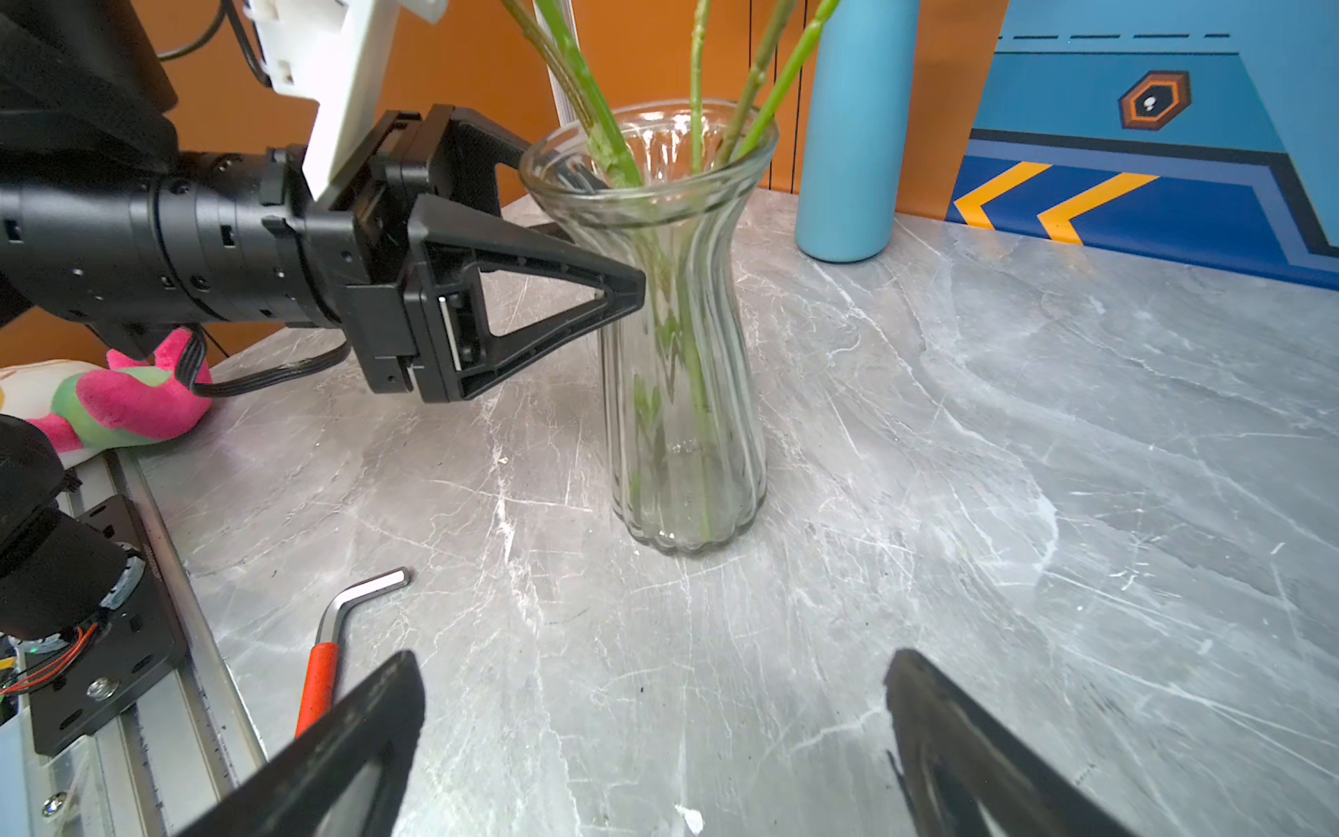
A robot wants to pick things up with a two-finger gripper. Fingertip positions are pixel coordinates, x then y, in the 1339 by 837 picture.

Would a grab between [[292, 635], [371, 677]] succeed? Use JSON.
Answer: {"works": true}

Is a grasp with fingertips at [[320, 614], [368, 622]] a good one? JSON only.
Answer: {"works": true}

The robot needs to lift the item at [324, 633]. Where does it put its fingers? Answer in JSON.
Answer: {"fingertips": [[313, 623], [365, 642]]}

